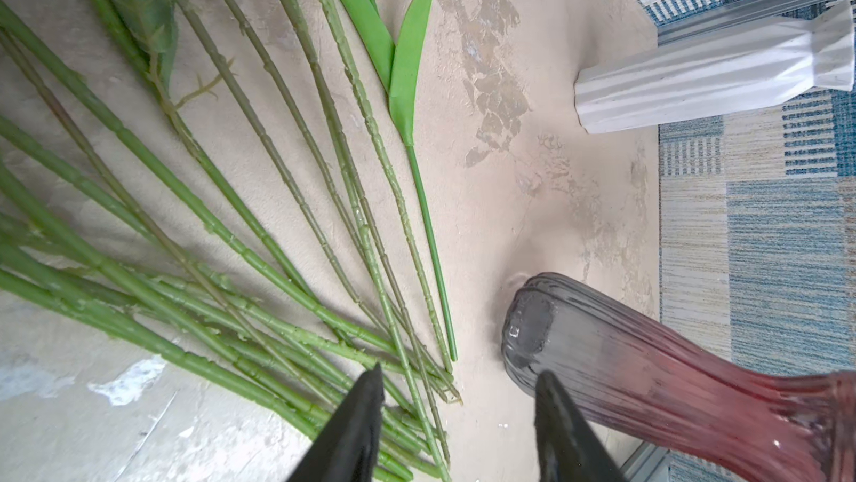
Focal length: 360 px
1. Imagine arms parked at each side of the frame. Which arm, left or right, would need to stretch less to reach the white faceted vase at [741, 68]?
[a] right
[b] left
a
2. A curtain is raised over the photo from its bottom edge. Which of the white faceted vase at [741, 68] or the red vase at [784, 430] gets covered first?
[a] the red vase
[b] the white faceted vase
a
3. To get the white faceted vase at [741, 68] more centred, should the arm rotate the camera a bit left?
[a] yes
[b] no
b
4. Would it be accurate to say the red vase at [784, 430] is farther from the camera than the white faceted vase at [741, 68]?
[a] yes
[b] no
b
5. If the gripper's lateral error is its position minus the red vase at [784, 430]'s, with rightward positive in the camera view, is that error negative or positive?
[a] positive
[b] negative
b
